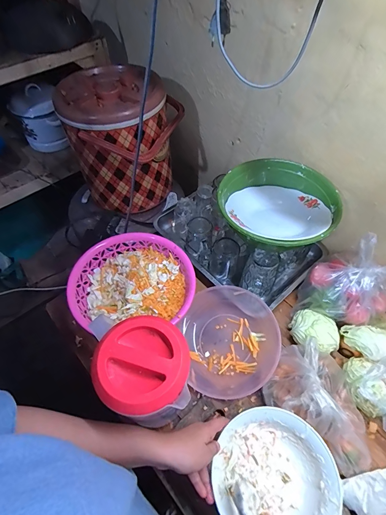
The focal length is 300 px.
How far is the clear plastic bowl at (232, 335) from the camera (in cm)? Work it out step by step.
Endpoints: (229, 285), (229, 400)
Actual size ~ 23.6 cm
Apparent size = 400 - 285 = 115 px
Depth = focal length * actual size / apparent size = 300 * 23.6 / 115 = 61.6 cm
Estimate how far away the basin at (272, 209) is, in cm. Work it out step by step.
Endpoints: (217, 204), (342, 204)
Actual size ~ 26.2 cm
Apparent size = 342 - 217 = 125 px
Depth = focal length * actual size / apparent size = 300 * 26.2 / 125 = 62.9 cm
